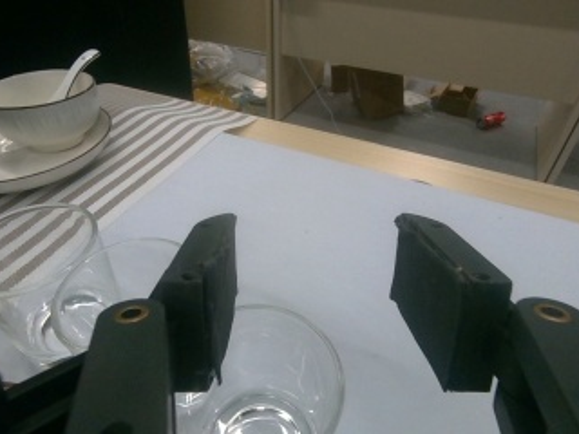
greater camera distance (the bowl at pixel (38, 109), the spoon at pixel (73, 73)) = The spoon.
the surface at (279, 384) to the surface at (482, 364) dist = 0.153 m.
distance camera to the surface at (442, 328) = 0.078 m.
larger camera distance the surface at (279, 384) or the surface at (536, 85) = The surface at (536, 85).
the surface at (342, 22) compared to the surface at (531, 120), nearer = The surface at (342, 22).
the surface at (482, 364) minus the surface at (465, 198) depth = -0.315 m.
